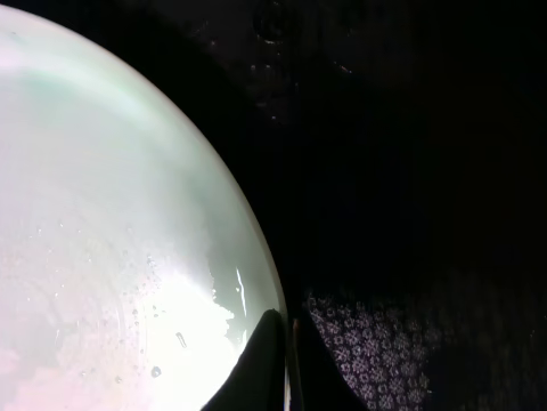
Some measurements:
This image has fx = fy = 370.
Operator: Is the tray at 431,171 more than 40 millimetres from where the picture was taken? Answer in JSON.
Robot: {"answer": true}
Operator: Give me the depth of point 1,30. [mm] Roughly is fine. Answer in JSON.
Robot: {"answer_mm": 104}
Operator: Could you estimate how far point 50,33 is from the camera? [mm] Roughly is fine. Answer in JSON.
Robot: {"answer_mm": 102}
Operator: distance from camera to point 169,194? [mm] Roughly is fine. Answer in JSON.
Robot: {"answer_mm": 110}
Operator: Depth to point 539,349, please. [mm] Roughly is fine. Answer in JSON.
Robot: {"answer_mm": 103}
Operator: What's the as-the-crow-flies distance from point 184,255 to the tray at 431,171? [mm] Roughly is fine. Answer in JSON.
Robot: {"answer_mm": 75}
Operator: Please tell me the depth of point 184,255 as seen from the camera. [mm] Roughly is fine. Answer in JSON.
Robot: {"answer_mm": 112}
